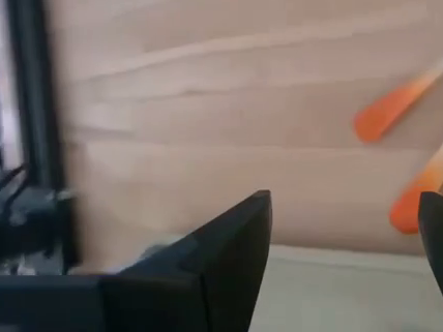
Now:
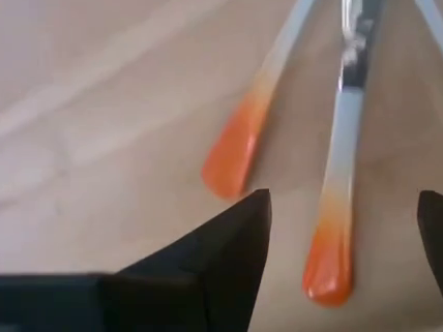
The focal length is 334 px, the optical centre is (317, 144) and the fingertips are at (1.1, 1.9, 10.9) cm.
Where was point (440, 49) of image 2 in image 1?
out of view
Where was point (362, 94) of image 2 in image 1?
out of view
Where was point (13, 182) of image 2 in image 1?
[217, 81]
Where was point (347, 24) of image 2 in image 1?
out of view
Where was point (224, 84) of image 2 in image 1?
[395, 70]
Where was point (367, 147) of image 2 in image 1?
out of view
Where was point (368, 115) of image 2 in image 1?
out of view
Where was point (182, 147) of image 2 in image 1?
[347, 99]
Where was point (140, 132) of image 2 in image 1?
[323, 80]
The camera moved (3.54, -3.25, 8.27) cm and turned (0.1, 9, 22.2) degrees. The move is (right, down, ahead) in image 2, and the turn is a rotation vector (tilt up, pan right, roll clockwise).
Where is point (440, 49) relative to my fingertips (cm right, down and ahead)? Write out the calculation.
Match in image 1: out of view, so can't triangulate
Depth by eye ≈ 11.3 cm
Right of the camera = (x − centre x) × depth ÷ focal length = (440 − 317) × 11.3 ÷ 334 = 4.2 cm
Down from the camera = (y − centre y) × depth ÷ focal length = (49 − 144) × 11.3 ÷ 334 = -3.2 cm
From the fingertips = (right, down, depth) − fingertips = (4.2, -3.2, 11.3) − (1.1, 1.9, 10.9) = (3.1, -5.1, 0.4) cm
Between the fingers? no
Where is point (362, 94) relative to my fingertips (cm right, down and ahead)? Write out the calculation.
Match in image 1: out of view, so can't triangulate
Depth by eye ≈ 12.5 cm
Right of the camera = (x − centre x) × depth ÷ focal length = (362 − 317) × 12.5 ÷ 334 = 1.7 cm
Down from the camera = (y − centre y) × depth ÷ focal length = (94 − 144) × 12.5 ÷ 334 = -1.9 cm
From the fingertips = (right, down, depth) − fingertips = (1.7, -1.9, 12.5) − (1.1, 1.9, 10.9) = (0.6, -3.8, 1.6) cm
Between the fingers? no
